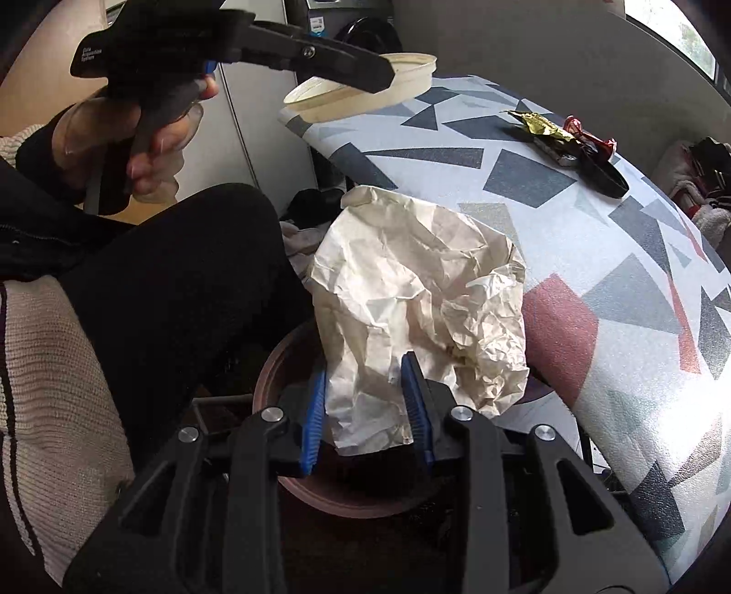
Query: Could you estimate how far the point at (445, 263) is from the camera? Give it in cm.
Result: 13.1 centimetres
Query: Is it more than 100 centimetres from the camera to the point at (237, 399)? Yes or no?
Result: no
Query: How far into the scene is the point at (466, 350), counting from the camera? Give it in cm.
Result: 12.2 centimetres
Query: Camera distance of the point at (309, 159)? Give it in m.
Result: 0.958 metres
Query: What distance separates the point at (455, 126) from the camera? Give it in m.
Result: 0.352 metres
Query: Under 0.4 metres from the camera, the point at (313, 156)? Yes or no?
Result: no
